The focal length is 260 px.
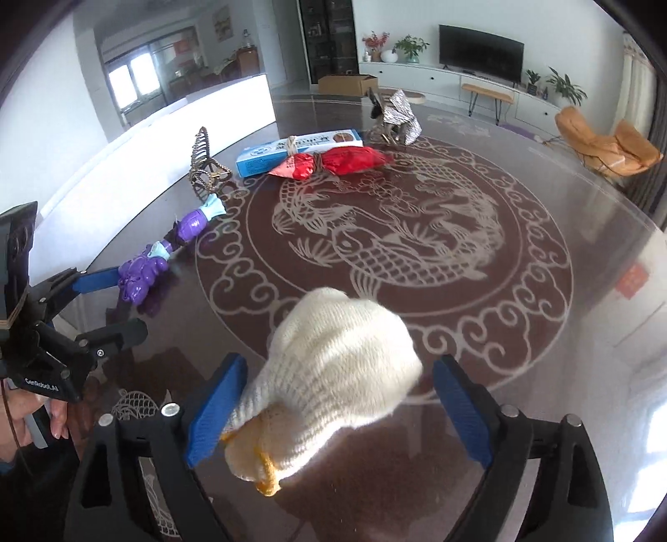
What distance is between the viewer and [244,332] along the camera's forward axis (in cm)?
15.1

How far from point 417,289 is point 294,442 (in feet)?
0.373

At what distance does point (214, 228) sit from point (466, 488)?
0.889ft

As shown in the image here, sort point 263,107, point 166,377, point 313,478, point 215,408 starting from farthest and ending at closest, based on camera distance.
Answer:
point 263,107
point 166,377
point 313,478
point 215,408

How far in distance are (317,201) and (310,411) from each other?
0.182 meters

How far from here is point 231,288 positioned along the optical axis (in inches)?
6.78

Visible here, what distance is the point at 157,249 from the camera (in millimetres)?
181

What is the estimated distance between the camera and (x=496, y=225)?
7.32 inches

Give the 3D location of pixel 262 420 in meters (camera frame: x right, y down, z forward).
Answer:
(-0.032, 0.056, 0.094)

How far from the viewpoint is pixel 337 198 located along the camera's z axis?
0.221 metres

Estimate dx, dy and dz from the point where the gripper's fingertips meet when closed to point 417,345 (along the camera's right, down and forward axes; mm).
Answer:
(43, -3, 6)

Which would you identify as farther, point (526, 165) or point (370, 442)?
point (526, 165)

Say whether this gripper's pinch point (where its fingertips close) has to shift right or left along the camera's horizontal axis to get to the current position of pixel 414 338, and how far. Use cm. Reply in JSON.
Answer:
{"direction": "right", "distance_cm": 4.2}

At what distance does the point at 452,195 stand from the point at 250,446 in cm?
24.3

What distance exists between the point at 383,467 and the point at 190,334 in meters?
0.144

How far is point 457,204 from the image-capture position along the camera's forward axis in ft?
0.671

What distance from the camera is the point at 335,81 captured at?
2.229 m

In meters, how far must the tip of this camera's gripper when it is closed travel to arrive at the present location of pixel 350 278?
0.057

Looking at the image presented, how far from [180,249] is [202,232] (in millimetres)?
27

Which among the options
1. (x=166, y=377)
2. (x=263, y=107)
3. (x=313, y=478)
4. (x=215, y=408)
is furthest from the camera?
(x=263, y=107)

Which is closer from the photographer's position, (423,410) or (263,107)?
(423,410)

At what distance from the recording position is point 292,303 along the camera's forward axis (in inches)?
6.29

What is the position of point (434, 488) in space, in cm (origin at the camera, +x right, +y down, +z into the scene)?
(4.7, 9.8, 8.9)

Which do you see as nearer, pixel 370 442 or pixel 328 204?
pixel 370 442

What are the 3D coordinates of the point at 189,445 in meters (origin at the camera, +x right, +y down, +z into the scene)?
(-0.044, 0.047, 0.055)

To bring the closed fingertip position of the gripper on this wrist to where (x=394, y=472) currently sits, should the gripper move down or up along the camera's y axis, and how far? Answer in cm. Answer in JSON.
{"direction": "down", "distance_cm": 5.3}

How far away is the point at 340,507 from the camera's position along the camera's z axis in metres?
0.089
